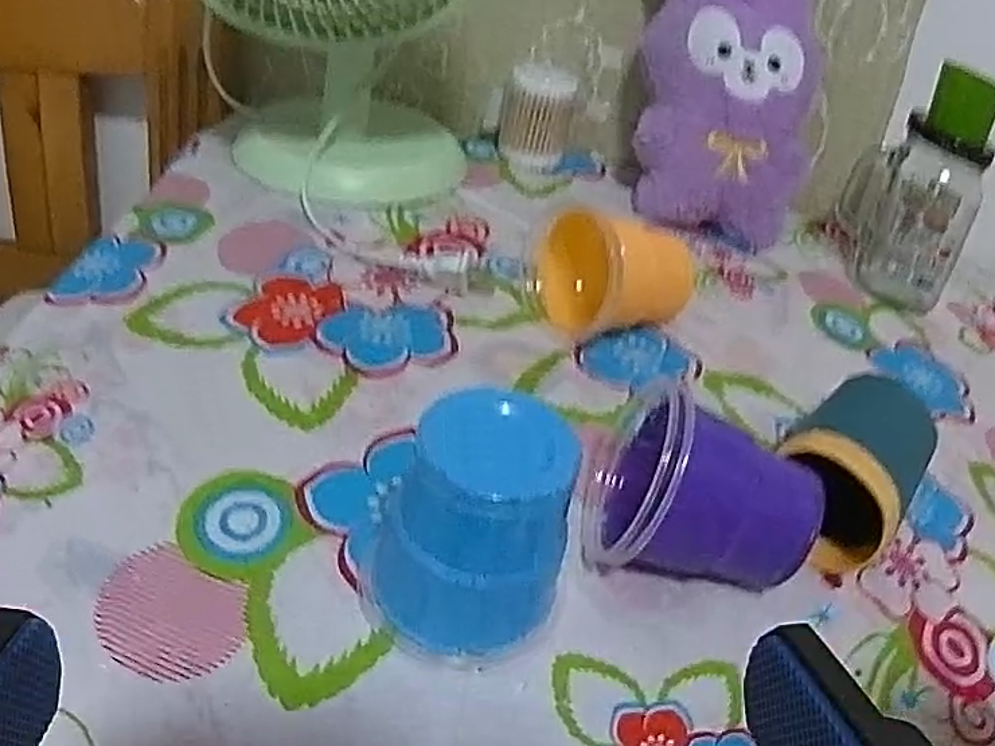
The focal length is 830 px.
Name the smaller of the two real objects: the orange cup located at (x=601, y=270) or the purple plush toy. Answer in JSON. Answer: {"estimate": "orange cup"}
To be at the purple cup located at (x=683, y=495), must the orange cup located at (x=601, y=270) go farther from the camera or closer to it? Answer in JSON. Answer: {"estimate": "closer"}
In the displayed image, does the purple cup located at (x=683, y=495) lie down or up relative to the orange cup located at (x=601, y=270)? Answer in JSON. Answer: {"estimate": "down"}
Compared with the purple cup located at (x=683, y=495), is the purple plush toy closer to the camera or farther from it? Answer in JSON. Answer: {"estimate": "farther"}
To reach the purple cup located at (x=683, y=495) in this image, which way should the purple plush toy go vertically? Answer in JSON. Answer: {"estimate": "down"}
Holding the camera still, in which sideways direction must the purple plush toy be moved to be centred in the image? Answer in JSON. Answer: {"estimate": "left"}
